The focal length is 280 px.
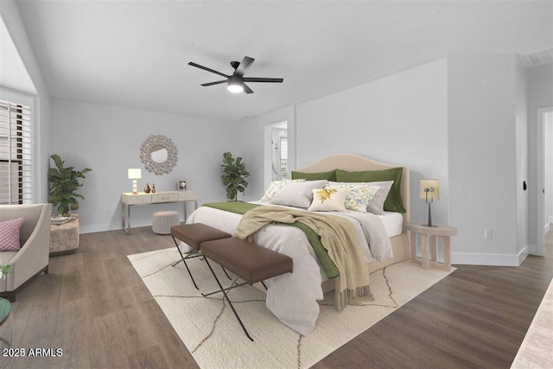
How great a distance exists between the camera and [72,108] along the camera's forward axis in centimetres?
514

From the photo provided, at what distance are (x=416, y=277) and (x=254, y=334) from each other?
6.29ft

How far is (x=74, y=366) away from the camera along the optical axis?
63.7 inches

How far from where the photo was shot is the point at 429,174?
3572 millimetres

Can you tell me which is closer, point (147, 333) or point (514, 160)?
point (147, 333)

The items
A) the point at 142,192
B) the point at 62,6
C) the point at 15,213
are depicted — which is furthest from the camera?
the point at 142,192

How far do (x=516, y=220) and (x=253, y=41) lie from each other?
360 cm

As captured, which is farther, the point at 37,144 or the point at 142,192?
the point at 142,192

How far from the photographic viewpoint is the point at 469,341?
185cm

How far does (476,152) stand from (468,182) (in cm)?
37

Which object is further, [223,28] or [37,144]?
[37,144]

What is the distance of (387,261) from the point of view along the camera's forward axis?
3221 mm

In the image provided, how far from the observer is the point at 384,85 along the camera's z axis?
4.00 meters

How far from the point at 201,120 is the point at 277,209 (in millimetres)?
4642

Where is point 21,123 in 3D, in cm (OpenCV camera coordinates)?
(-335, -80, 364)

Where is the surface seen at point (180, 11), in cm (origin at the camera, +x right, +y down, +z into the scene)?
(-83, -149, 239)

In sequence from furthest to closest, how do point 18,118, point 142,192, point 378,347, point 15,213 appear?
1. point 142,192
2. point 18,118
3. point 15,213
4. point 378,347

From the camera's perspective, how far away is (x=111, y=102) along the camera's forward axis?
5.27 m

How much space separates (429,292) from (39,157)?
16.7ft

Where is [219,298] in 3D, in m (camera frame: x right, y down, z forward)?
(-0.52, 1.03, 2.50)

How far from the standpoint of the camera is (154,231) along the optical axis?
5094 mm

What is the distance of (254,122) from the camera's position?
22.2 feet

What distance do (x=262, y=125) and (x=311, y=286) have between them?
16.2 feet
